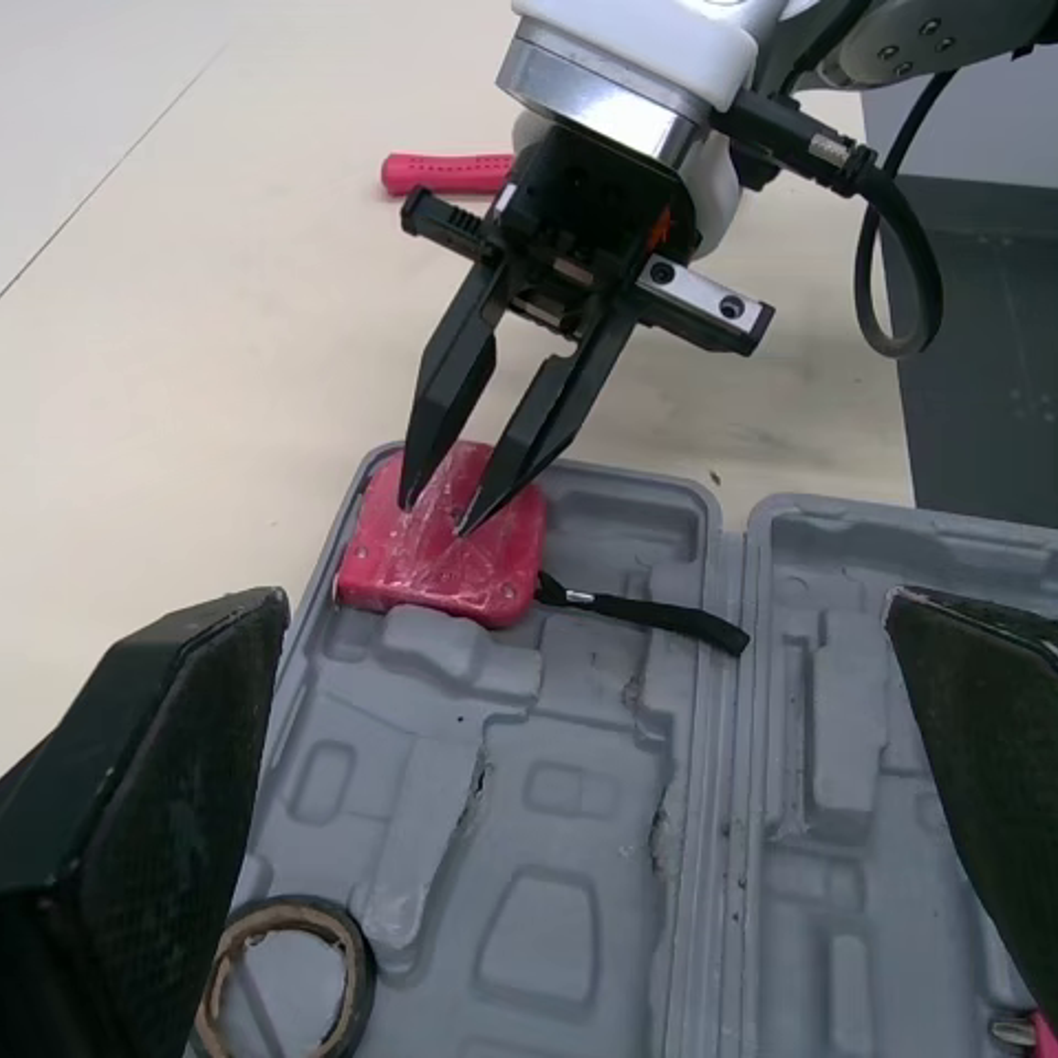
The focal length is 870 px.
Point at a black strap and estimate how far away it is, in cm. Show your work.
Pixel: (691, 622)
Opposite edges: (538, 584), (749, 641)
Size in pixels = √((749 - 538)² + (641 - 584)²) = 219 px
Actual size ≈ 6.4 cm
Depth = focal length × actual size / size in pixels = 870 × 6.4 / 219 = 25.4 cm
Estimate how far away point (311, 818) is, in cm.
22.6
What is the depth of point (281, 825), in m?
0.23
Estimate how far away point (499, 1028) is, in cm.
19.8
